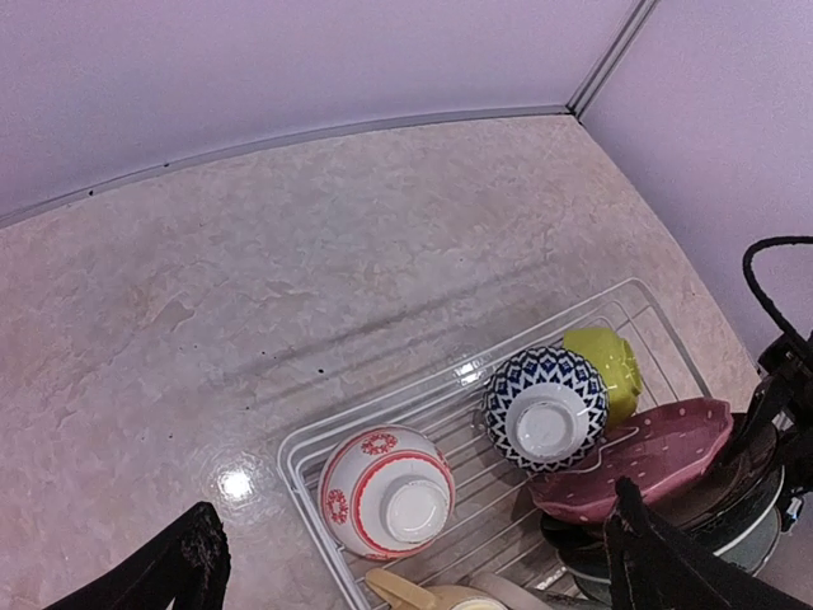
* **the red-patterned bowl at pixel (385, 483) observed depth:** 29.6 cm.
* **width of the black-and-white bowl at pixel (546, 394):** 10.6 cm.
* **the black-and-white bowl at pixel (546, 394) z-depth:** 33.7 cm.
